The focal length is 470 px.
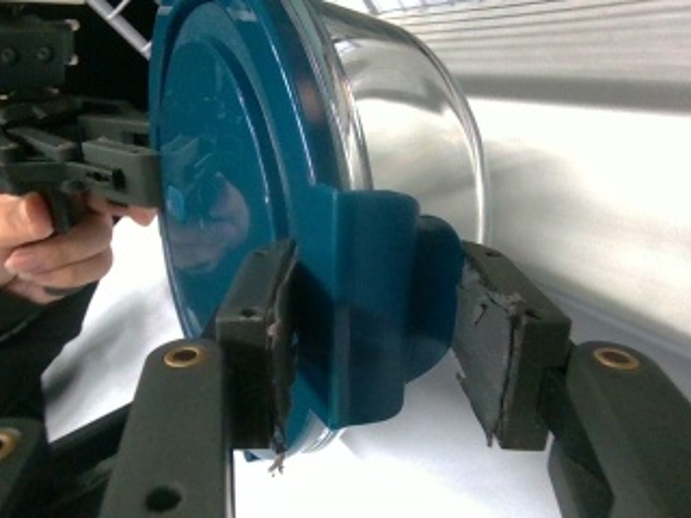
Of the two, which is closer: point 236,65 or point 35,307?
point 236,65

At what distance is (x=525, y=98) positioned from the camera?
0.225 metres

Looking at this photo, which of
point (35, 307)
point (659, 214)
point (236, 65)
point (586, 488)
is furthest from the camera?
point (35, 307)

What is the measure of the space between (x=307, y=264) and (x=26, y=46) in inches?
8.93

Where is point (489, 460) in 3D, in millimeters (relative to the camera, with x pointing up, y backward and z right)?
(-67, -158, 48)

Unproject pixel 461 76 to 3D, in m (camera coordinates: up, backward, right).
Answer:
(0.102, -0.266, 0.065)

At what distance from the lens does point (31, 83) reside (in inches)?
9.30

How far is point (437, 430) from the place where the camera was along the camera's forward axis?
0.174 metres

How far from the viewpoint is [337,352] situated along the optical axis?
8.8cm

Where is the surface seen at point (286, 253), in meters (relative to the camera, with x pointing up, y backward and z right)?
(0.001, -0.089, -0.011)

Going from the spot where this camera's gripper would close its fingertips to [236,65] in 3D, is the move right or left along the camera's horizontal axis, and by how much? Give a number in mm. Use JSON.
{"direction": "left", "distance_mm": 30}

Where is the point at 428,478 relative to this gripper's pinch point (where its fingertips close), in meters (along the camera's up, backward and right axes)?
(-0.071, -0.054, 0.025)

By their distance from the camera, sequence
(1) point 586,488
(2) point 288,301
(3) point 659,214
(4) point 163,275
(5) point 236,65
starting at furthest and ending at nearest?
(4) point 163,275
(3) point 659,214
(5) point 236,65
(2) point 288,301
(1) point 586,488

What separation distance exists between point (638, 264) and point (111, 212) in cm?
24.7

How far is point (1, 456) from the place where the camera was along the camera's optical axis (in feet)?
0.161

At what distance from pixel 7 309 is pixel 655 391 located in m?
0.344

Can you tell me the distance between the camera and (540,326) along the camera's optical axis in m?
0.072

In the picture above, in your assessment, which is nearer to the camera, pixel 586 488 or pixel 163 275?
pixel 586 488

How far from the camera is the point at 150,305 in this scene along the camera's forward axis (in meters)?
0.367

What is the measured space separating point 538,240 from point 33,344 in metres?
0.333

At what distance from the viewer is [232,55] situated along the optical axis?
115 millimetres

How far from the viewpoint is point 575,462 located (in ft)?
0.215

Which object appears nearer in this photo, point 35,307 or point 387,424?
point 387,424

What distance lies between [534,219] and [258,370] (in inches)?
5.79

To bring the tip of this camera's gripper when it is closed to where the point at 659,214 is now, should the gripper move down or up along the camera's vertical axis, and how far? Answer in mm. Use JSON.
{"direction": "up", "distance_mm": 21}

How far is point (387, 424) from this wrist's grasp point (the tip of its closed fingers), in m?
0.097

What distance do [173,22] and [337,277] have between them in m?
0.121
